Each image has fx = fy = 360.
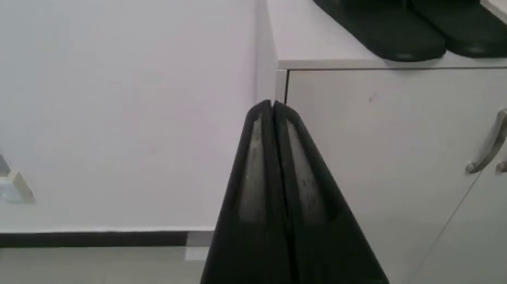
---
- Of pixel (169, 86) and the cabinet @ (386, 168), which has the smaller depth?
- The cabinet @ (386, 168) is closer.
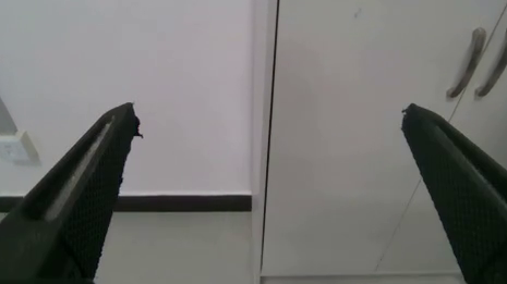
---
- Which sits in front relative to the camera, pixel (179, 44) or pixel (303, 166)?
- Should be pixel (303, 166).
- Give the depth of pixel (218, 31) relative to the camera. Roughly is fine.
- It's roughly 63 cm from the lens.
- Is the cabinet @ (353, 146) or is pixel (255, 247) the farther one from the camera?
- My answer is pixel (255, 247).
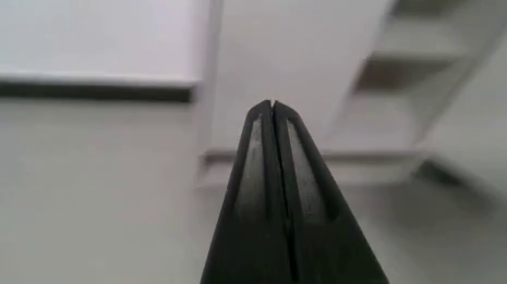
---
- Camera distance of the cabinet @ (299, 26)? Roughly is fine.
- Maybe 48 cm.
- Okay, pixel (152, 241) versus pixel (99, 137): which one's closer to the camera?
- Pixel (152, 241), I think.
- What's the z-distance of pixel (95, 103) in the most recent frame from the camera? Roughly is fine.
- Roughly 81 cm.
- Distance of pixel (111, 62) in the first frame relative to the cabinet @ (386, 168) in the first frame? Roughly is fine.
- Estimated: 45 cm.
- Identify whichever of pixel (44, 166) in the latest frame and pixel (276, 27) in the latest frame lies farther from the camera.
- Pixel (44, 166) in the latest frame, by depth.
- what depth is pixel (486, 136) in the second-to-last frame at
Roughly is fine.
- Roughly 48 cm.
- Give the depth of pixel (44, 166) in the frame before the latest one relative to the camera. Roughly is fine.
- It's roughly 82 cm from the lens.
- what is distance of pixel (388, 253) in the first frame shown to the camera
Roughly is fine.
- Maybe 54 cm.
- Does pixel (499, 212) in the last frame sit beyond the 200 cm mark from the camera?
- No.
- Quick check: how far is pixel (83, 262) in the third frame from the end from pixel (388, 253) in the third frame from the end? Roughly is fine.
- Looks like 73 cm.
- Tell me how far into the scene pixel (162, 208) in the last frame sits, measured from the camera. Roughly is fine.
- It's 69 cm away.
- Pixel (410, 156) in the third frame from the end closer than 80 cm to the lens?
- Yes.
